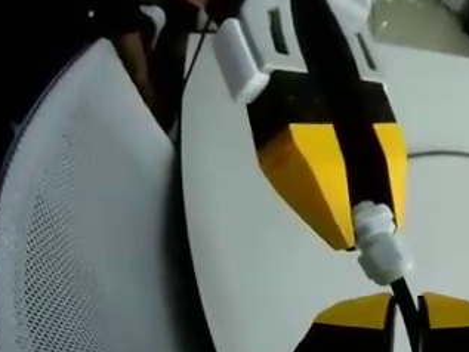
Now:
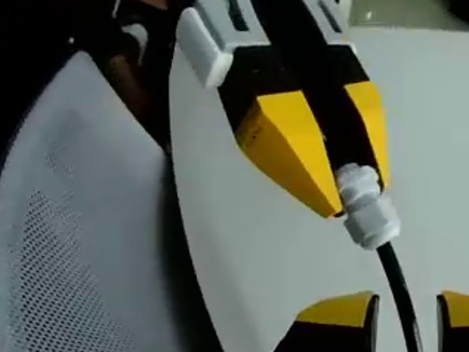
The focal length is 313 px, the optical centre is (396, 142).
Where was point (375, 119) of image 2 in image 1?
[397, 159]
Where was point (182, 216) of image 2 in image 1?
[186, 213]
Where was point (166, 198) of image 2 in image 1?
[170, 192]
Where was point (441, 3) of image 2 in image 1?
[456, 22]
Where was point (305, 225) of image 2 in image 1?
[305, 237]
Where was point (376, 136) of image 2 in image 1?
[396, 177]
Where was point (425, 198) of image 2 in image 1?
[421, 224]
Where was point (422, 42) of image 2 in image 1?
[435, 65]
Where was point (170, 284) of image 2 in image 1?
[168, 278]
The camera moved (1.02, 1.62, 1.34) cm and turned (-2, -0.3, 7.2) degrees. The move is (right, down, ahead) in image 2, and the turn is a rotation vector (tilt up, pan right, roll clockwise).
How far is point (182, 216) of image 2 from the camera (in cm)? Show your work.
Match in image 1: (186, 213)
Lens distortion: too large to triangulate
Depth ≈ 25.5 cm
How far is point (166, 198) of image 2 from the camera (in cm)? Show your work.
Match in image 1: (170, 192)
Lens distortion: too large to triangulate
Depth ≈ 27.1 cm
